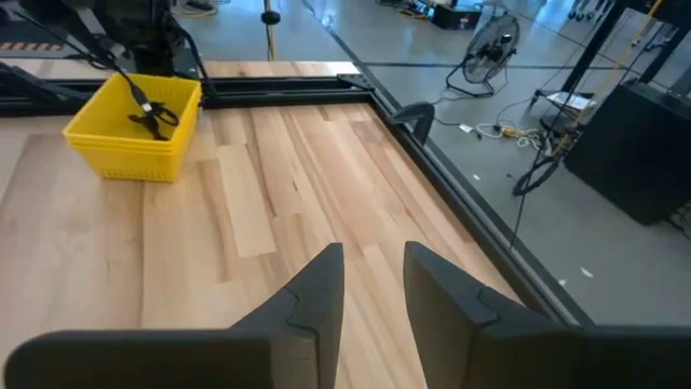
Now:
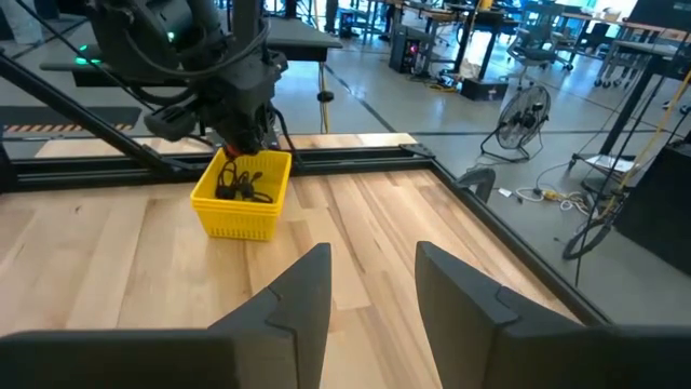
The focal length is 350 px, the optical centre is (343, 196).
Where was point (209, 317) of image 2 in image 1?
[91, 268]
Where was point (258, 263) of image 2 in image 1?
[156, 207]
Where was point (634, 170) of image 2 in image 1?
[589, 107]
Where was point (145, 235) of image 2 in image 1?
[20, 176]
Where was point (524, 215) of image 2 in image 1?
[481, 152]
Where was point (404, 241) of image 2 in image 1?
[326, 183]
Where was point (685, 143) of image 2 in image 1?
[640, 81]
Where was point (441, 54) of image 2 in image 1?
out of view
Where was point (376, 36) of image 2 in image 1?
out of view
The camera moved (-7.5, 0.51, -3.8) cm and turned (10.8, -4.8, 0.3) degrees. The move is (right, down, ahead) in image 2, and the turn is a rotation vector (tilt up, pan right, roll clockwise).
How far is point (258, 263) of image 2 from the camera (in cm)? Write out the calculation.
Same point in image 1: (156, 207)
Lens distortion: small
With the camera's turn undone = (156, 207) rotated by (-10.8, 4.8, -0.3) degrees = (189, 273)
Disparity in x = 189 - 258 = -69 px
Pixels from centre = 189 - 343 = -154 px
Depth = (focal length * move right - pixels from centre * move ahead) / disparity = (350 * (-7.5) - (-154) * (-3.8)) / (-69) = (-2625 - 585.2) / (-69) = -3210.2 / (-69) = 46.5 cm
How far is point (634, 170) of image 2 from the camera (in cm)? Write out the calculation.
Same point in image 1: (589, 107)
Lens distortion: small
With the camera's turn undone = (589, 107) rotated by (-10.8, 4.8, -0.3) degrees = (627, 170)
Disparity in x = 627 - 634 = -7 px, too small to triangulate
Estimated depth ~ 223.8 cm
